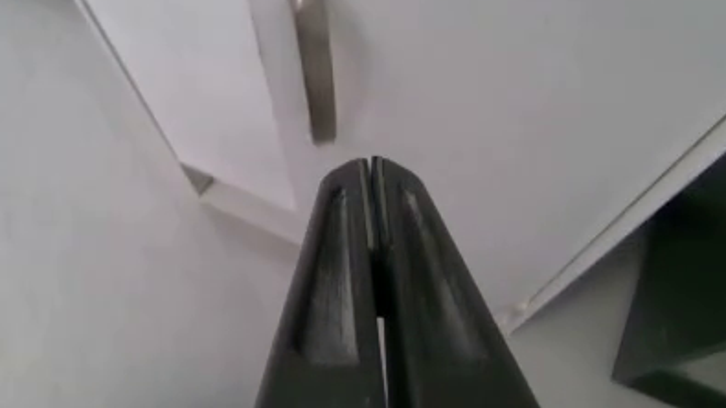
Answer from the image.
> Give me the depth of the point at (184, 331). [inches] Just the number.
35.4
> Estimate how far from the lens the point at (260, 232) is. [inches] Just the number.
37.6
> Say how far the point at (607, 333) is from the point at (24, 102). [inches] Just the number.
42.8
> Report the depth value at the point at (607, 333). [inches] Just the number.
36.1
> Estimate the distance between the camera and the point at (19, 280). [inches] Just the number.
37.0
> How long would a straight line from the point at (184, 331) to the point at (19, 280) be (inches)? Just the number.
11.7
